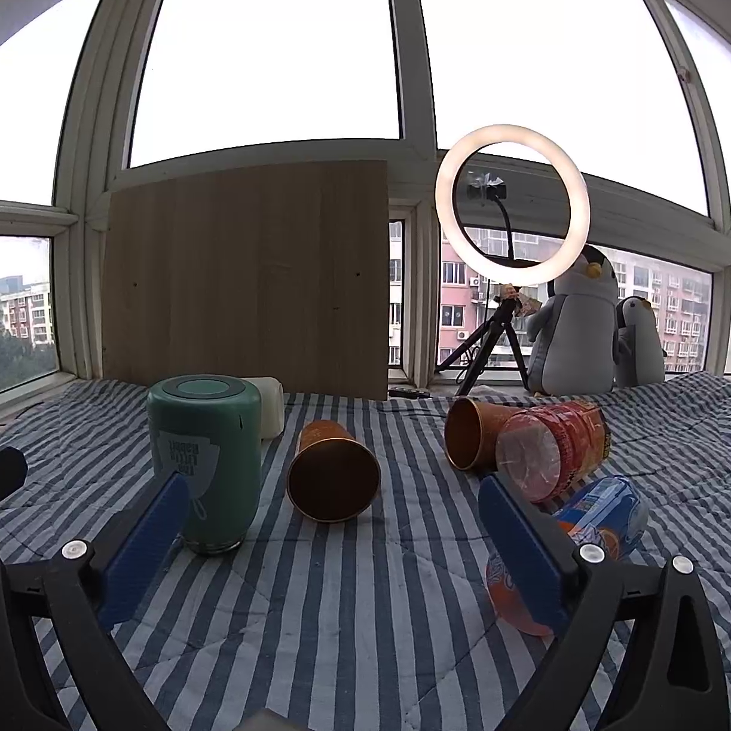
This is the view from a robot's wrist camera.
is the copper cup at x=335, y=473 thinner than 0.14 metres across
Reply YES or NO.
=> YES
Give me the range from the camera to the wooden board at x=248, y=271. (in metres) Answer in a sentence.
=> Seen from the camera, the wooden board at x=248, y=271 lies at a depth of 0.596 metres.
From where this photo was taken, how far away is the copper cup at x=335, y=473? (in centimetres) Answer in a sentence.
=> In camera coordinates, the copper cup at x=335, y=473 has a depth of 29.0 centimetres.
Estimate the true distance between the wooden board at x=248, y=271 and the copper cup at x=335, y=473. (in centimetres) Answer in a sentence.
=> The segment joining the wooden board at x=248, y=271 and the copper cup at x=335, y=473 has a length of 41.9 centimetres.
